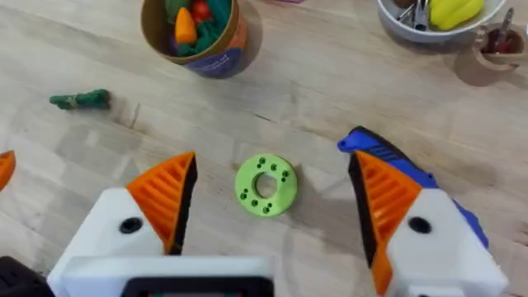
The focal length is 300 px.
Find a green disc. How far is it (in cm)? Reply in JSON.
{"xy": [268, 164], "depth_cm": 42.7}
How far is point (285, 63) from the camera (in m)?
0.465
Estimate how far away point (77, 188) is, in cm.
52.1
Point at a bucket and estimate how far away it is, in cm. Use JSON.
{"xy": [213, 63], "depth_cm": 42.5}
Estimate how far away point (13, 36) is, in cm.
60.7
